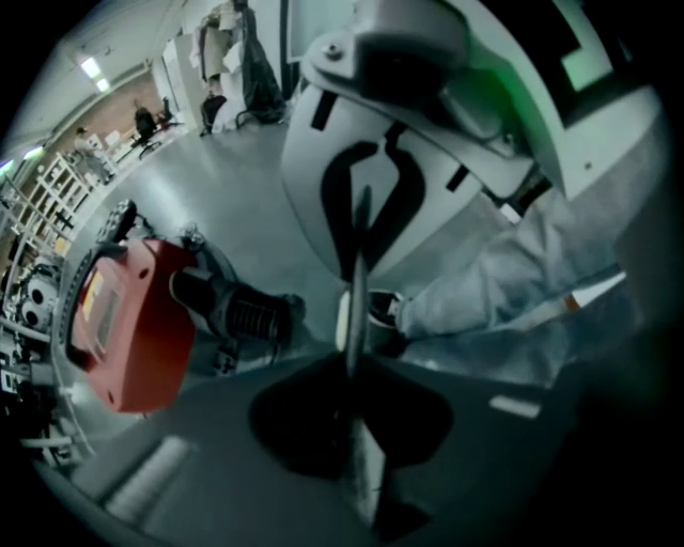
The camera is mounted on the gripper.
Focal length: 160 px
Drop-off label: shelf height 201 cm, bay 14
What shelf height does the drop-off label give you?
The label gives a shelf height of 201 cm.

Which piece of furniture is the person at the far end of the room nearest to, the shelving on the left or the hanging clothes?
The shelving on the left

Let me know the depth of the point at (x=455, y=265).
Approximately 73.2 cm.

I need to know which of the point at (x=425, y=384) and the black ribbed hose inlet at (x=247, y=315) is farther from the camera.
The black ribbed hose inlet at (x=247, y=315).

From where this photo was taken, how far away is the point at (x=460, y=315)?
Approximately 30.6 cm.

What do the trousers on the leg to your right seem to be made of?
They seem to be made of blue denim.

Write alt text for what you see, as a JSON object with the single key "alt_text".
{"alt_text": "Fisheye view past a gripper in a workshop, with a red device with a black ribbed part on the left and a person's denim-clad leg on the right."}

